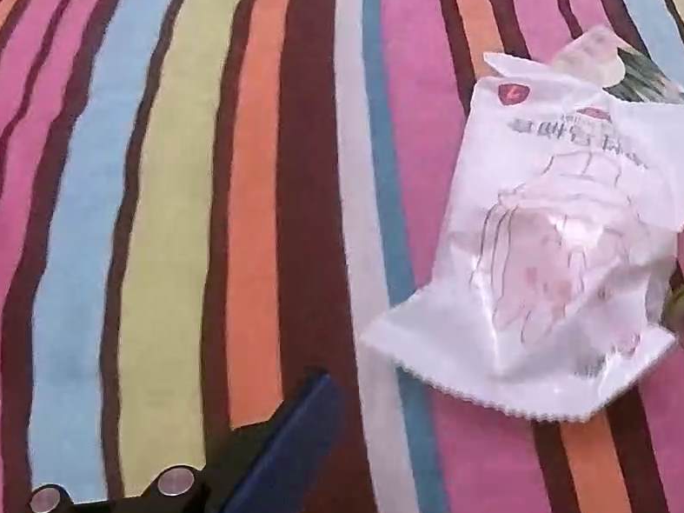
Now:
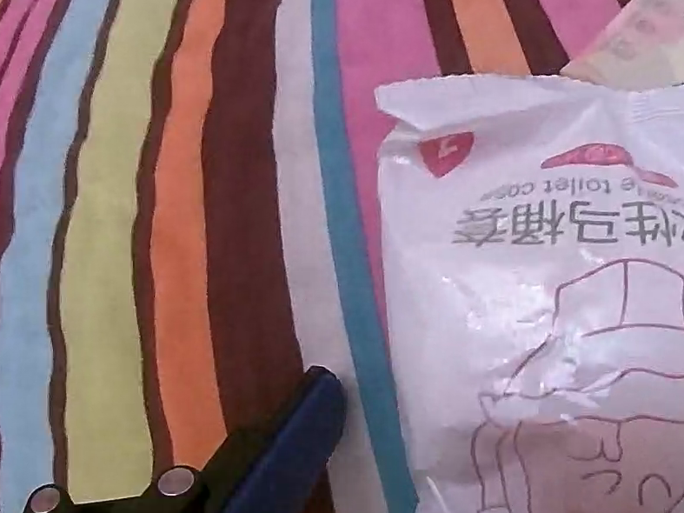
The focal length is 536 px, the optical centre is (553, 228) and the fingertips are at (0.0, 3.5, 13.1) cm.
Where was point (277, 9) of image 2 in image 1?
out of view
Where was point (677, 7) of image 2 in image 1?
[611, 43]
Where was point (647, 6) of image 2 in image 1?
[591, 40]
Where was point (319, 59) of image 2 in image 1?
[368, 36]
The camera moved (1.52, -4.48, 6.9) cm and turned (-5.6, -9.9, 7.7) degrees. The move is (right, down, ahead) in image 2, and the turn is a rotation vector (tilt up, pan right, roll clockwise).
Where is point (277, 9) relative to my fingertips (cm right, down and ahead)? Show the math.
Same point in image 1: out of view, so can't triangulate
Depth ≈ 15.3 cm
Right of the camera ≈ -9.3 cm
Down from the camera ≈ -7.4 cm
From the fingertips = (right, down, depth) - fingertips = (-9.3, -7.4, 15.3) - (0.0, 3.5, 13.1) = (-9.3, -10.9, 2.2) cm
Would the fingertips close on that exact spot? no
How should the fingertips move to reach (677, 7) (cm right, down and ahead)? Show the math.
Same point in image 1: (611, 43)
Lens distortion: too large to triangulate
Depth ≈ 13.7 cm
Right of the camera ≈ 3.4 cm
Down from the camera ≈ -6.1 cm
From the fingertips = (right, down, depth) - fingertips = (3.4, -6.1, 13.7) - (0.0, 3.5, 13.1) = (3.4, -9.6, 0.6) cm
Would the fingertips close on that exact spot? no
